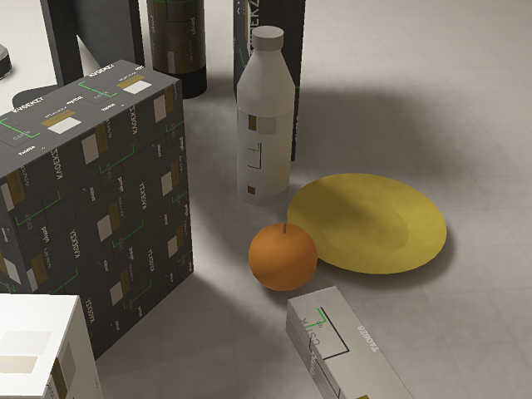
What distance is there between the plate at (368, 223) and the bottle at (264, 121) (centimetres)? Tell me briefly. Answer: It comes to 15.4cm.
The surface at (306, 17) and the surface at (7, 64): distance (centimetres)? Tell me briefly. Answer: Around 53.1cm.
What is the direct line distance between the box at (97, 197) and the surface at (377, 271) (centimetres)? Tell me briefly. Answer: Around 26.9cm.
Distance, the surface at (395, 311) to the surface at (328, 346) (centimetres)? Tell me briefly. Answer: Approximately 10.8cm.
